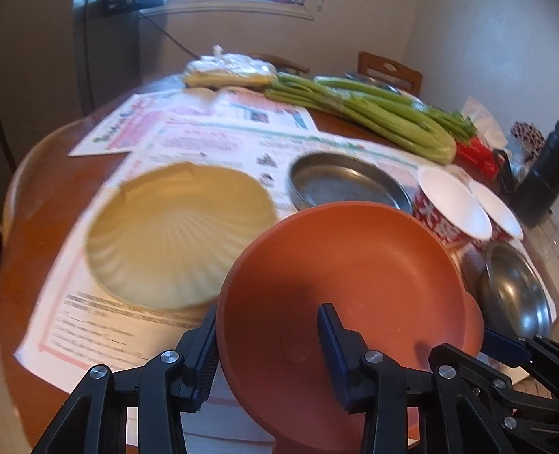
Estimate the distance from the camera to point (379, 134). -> The scene depth at point (379, 134) is 436 mm.
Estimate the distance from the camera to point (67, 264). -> The scene depth at point (67, 264) is 151 mm.
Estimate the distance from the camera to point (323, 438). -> The scene depth at point (323, 438) is 77 mm.
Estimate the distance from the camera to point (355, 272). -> The scene depth at point (355, 272) is 143 mm.
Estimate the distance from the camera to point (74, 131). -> The scene depth at point (74, 131) is 310 mm.
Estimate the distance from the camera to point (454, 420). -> The scene depth at point (454, 420) is 41 mm.
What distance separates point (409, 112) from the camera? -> Looking through the camera, point (409, 112) is about 399 mm away.
